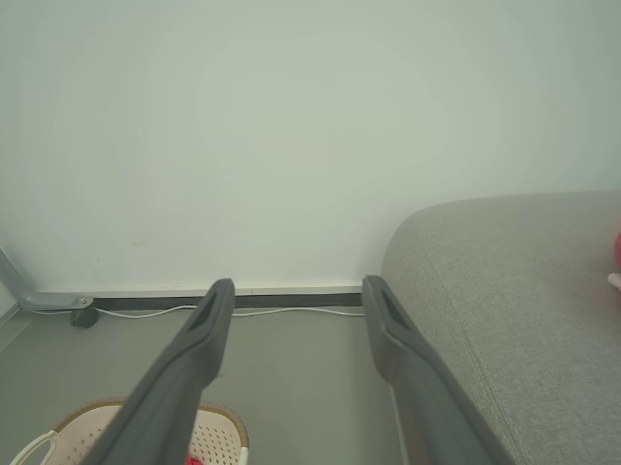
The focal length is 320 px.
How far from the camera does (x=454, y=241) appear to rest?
41.2 cm

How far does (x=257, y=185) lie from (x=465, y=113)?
0.413m

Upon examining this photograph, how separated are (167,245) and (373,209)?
1.634 ft

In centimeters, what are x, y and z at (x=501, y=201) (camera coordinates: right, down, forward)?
(28.3, -4.5, 49.3)

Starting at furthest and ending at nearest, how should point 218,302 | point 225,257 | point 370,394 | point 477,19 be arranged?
point 225,257 > point 370,394 > point 477,19 > point 218,302

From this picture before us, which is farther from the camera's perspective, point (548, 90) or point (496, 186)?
point (496, 186)

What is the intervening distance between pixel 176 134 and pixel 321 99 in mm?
292

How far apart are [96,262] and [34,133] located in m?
0.333

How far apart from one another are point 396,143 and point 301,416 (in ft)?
1.800

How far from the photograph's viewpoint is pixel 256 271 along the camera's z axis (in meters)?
0.801

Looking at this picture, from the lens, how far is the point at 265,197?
696 mm

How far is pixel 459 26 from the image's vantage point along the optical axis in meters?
0.530

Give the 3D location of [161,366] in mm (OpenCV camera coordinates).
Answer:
(-36, 32, 72)

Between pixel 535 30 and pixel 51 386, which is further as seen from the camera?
pixel 51 386

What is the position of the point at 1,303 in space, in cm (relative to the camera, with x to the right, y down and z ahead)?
(-81.8, 18.7, 76.9)

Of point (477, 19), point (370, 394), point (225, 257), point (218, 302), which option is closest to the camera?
point (218, 302)

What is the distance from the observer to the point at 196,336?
81 mm

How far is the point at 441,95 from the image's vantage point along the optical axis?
58.3 centimetres

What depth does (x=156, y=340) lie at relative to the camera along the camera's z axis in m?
0.766

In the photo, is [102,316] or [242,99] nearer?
[242,99]

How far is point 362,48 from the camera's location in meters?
0.553

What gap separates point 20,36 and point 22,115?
14.9 cm

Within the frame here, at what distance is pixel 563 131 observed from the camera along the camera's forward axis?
1.971 feet
